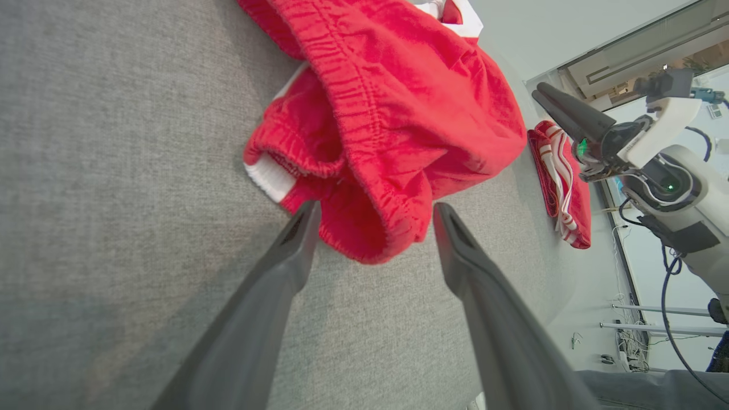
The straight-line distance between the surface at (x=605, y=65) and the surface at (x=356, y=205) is 453.1 centimetres.
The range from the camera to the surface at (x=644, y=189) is 25.8 centimetres.
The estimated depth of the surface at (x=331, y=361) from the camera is 12.6 centimetres.
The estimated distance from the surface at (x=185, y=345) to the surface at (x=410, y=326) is 11.7 centimetres.
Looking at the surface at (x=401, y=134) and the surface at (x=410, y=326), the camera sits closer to the surface at (x=401, y=134).
